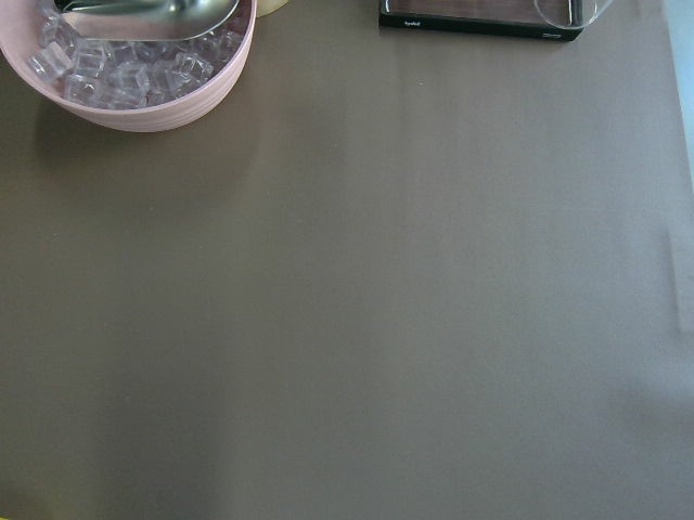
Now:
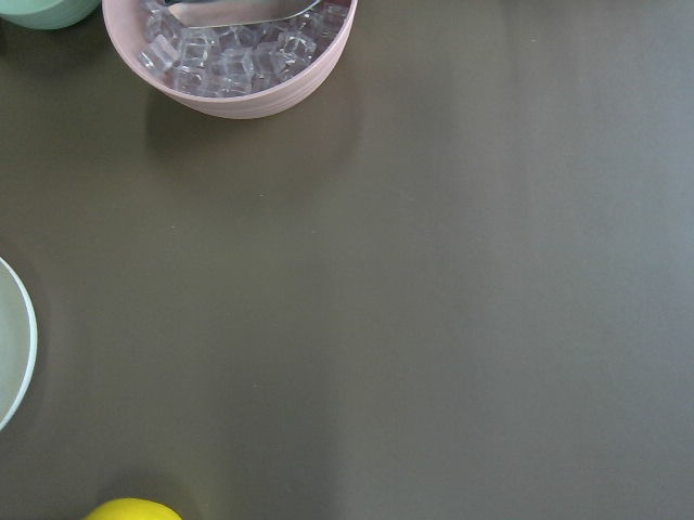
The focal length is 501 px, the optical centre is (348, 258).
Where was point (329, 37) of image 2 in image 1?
[226, 61]
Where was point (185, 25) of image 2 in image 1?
[82, 35]
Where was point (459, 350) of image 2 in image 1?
[338, 367]
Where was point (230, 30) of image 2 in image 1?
[128, 45]
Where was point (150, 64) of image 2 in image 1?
[40, 70]
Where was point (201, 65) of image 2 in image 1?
[96, 75]
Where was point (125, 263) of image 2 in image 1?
[0, 270]
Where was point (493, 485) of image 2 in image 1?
[363, 498]
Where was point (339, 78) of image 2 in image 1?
[240, 101]
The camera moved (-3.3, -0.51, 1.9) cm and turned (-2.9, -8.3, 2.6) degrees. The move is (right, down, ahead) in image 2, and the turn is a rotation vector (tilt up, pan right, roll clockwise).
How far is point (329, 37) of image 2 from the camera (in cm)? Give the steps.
Same point in image 1: (226, 61)
Lens distortion: small
With the camera's turn undone = (226, 61) rotated by (2.9, 8.3, -2.6) degrees = (290, 41)
Shift in x = 290 - 329 = -39 px
Pixels from centre = 290 - 348 = -58 px
Depth = (focal length * move right - pixels from centre * move ahead) / shift = (501 * (-3.3) - (-58) * 1.9) / (-39) = (-1653.3 - (-110.2)) / (-39) = -1543.1 / (-39) = 39.6 cm
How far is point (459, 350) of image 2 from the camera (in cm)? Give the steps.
Same point in image 1: (338, 367)
Lens distortion: small
With the camera's turn undone = (338, 367) rotated by (2.9, 8.3, -2.6) degrees = (415, 340)
Shift in x = 415 - 459 = -44 px
Pixels from centre = 415 - 348 = 67 px
Depth = (focal length * move right - pixels from centre * move ahead) / shift = (501 * (-3.3) - 67 * 1.9) / (-44) = (-1653.3 - 127.3) / (-44) = -1780.6 / (-44) = 40.5 cm
